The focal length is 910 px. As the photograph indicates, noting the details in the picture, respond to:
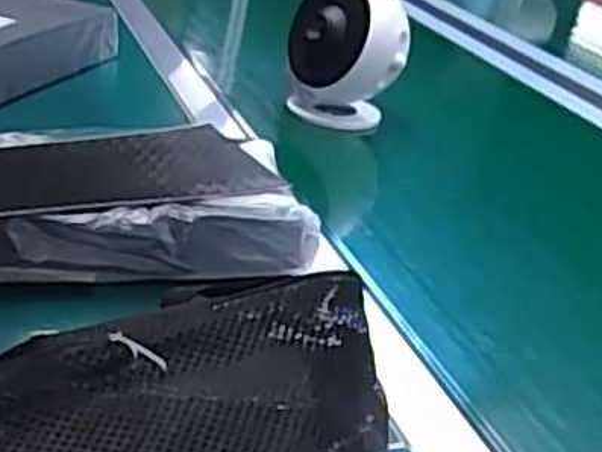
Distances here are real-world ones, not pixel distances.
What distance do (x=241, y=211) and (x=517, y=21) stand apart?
1449 mm

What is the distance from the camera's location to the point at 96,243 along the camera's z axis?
0.524m

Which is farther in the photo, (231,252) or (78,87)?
(78,87)

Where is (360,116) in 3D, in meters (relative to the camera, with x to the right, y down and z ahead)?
(0.059, -0.110, 0.934)

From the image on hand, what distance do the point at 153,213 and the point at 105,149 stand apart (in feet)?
0.398

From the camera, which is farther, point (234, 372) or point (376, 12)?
point (376, 12)

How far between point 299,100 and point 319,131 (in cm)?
4.3

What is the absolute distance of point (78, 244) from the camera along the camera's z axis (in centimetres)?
52.1

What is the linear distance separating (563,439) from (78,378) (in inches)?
10.25

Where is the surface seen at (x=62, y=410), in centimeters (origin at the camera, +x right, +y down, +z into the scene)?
(-9.2, 7.1, 34.2)

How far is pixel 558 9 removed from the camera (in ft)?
5.982

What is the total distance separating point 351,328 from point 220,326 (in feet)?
0.234

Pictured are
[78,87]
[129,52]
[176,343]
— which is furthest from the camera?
[129,52]

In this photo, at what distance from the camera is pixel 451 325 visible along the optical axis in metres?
0.560

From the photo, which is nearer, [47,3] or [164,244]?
[164,244]

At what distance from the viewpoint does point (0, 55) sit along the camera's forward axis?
80.3 centimetres

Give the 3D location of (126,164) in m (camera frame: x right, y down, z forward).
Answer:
(-0.121, -0.042, 0.626)

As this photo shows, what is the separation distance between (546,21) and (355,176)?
1.041 meters

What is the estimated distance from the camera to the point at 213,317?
1.295 ft

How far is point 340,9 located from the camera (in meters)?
0.851

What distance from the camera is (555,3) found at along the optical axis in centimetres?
183.9

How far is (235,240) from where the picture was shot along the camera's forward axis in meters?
0.548

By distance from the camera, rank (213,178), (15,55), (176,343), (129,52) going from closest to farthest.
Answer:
1. (176,343)
2. (213,178)
3. (15,55)
4. (129,52)
